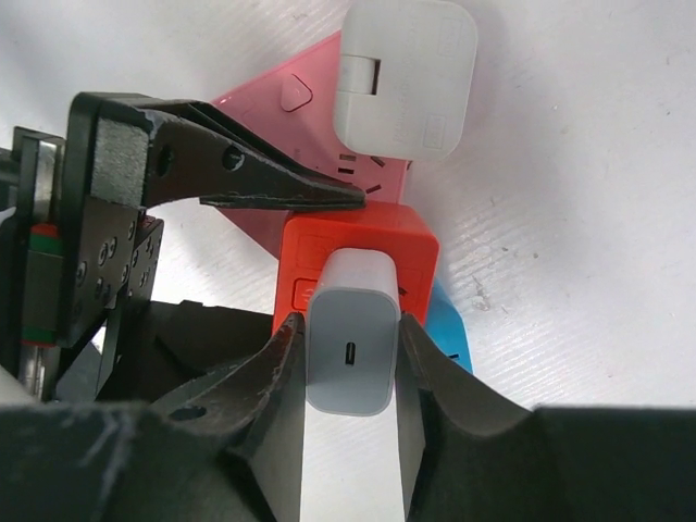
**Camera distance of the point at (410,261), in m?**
0.183 m.

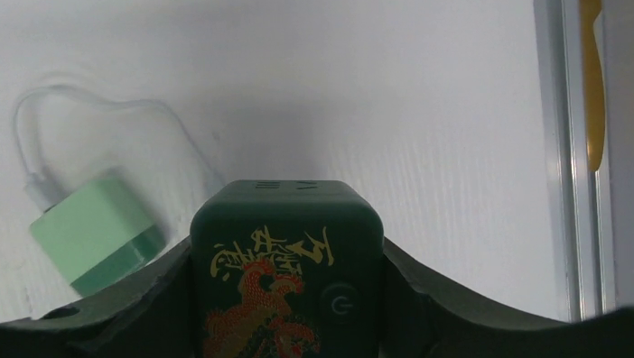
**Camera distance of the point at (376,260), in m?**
0.110 m.

